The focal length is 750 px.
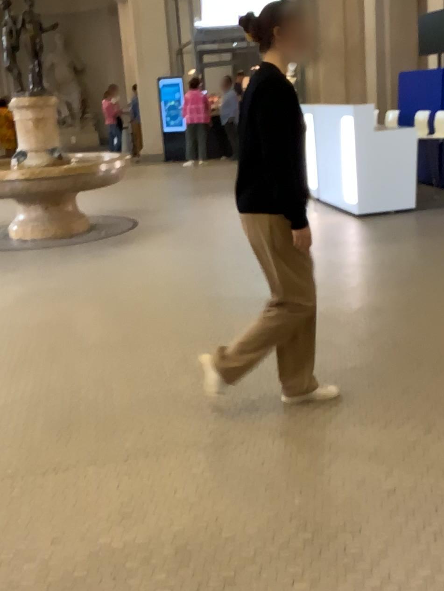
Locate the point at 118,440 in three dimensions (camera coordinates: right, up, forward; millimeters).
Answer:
(-433, -608, 3188)

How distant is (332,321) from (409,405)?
4.19ft

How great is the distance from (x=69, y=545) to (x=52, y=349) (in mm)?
2006

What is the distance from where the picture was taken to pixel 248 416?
3.32 meters

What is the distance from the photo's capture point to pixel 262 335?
3.20m

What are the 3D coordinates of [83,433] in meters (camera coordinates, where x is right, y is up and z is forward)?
(-0.60, -0.59, 3.28)

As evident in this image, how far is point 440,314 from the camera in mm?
4507

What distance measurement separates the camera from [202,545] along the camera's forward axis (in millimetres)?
2432

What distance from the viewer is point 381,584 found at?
7.20 feet

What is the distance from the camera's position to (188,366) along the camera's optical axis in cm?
395

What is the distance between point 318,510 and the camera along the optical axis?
258cm

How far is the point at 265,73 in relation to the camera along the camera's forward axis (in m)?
2.89

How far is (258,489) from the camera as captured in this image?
273 centimetres

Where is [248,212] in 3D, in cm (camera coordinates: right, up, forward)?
(11, 34, 306)
